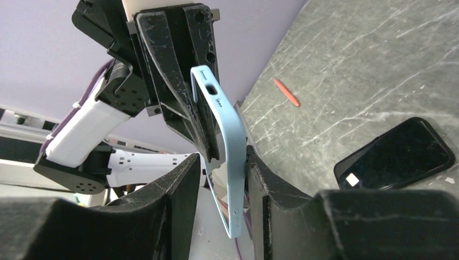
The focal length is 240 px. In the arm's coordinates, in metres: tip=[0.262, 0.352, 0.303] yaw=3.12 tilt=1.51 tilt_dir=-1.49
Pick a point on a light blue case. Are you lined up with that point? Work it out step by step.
Light blue case: at (228, 120)
Going straight down, the gripper lands at: (437, 215)
Gap right in the image ≈ 0.032 m, ignoring height (the point only appears left of the landing spot because of the viewpoint)
Gap up in the image ≈ 0.004 m
Image right, in the arm's axes = (cos(yaw), sin(yaw)) = (cos(3.12), sin(3.12)) = (-1.000, 0.022)
Image up, in the arm's axes = (-sin(yaw), cos(yaw)) = (-0.022, -1.000)
Move = gap right × image right + gap up × image up = 0.032 × (-1.000, 0.022) + 0.004 × (-0.022, -1.000) = (-0.032, -0.003) m
Target = tip + move = (0.262, 0.352) + (-0.032, -0.003) = (0.230, 0.349) m
Distance to move = √((-0.032)² + (-0.003)²) = 0.032 m
Lined up (within 0.02 m)? 0.032 ≥ 0.02, so no
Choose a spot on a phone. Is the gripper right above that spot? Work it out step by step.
Phone: at (408, 154)
Going straight down, the gripper lands at: (437, 215)
Gap right in the image ≈ 0.003 m
Gap up in the image ≈ 0.074 m
Image right, in the arm's axes = (cos(yaw), sin(yaw)) = (cos(3.12), sin(3.12)) = (-1.000, 0.022)
Image up, in the arm's axes = (-sin(yaw), cos(yaw)) = (-0.022, -1.000)
Move = gap right × image right + gap up × image up = 0.003 × (-1.000, 0.022) + 0.074 × (-0.022, -1.000) = (-0.005, -0.074) m
Target = tip + move = (0.262, 0.352) + (-0.005, -0.074) = (0.257, 0.278) m
Distance to move = √((-0.005)² + (-0.074)²) = 0.074 m
Lined up (within 0.02 m)? 0.074 ≥ 0.02, so no
